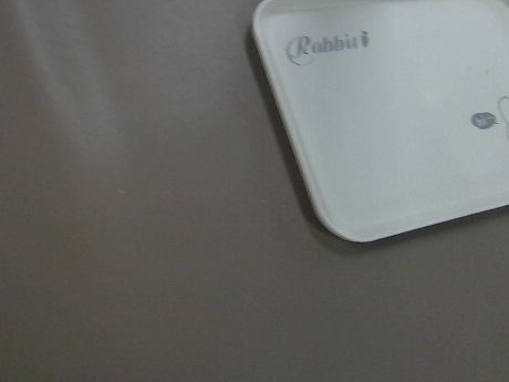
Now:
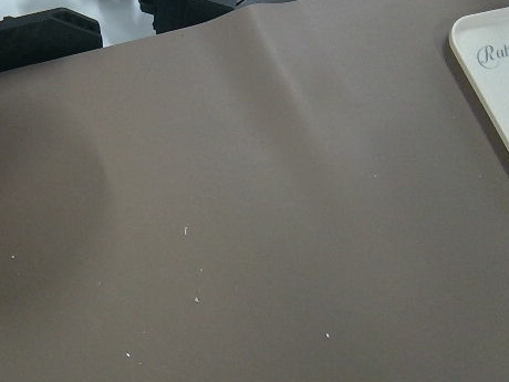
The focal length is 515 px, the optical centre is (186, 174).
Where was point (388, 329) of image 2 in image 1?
out of view
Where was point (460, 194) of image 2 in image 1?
[231, 222]
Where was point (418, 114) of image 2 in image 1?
[198, 116]
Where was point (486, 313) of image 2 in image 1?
[233, 380]
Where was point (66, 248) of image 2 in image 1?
out of view
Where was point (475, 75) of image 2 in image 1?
[277, 72]
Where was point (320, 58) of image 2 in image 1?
[80, 31]
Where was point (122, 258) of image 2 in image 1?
out of view
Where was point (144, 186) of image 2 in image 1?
out of view
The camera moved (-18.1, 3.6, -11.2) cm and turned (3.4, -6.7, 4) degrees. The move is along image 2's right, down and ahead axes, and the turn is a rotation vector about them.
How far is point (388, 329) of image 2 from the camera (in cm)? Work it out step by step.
Same point in image 1: out of view, so can't triangulate
Depth by eye ≈ 43.9 cm
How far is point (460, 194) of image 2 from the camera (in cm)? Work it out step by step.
Same point in image 1: (231, 222)
Lens distortion: small
Without the rotation = (231, 222) rotated by (-3.4, 6.7, -4) degrees = (298, 249)
Shift in x = 298 − 460 = -162 px
Pixels from centre = 298 − 186 = 112 px
Depth = (focal length × move right − pixels from centre × move ahead) ÷ shift = (515 × (-18.1) − 112 × (-11.2)) ÷ (-162) = (-9321.5 − (-1254.4)) ÷ (-162) = -8067.1 ÷ (-162) = 49.8 cm
